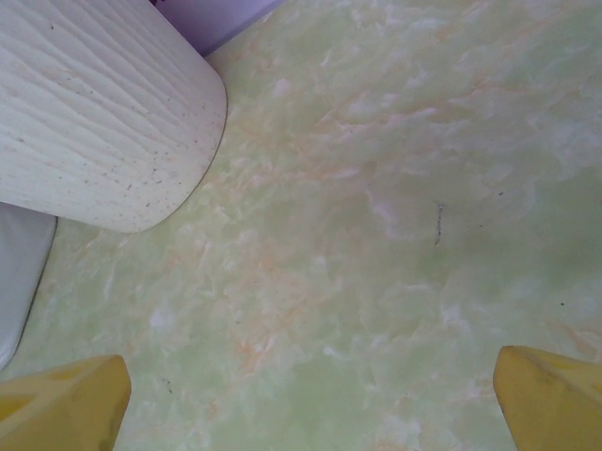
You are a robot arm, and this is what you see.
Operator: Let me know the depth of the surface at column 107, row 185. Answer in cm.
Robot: 30 cm.
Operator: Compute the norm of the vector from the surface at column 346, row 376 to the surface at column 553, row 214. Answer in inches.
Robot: 6 in.
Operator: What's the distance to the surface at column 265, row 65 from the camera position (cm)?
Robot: 37 cm.
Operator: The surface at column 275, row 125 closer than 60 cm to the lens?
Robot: Yes.
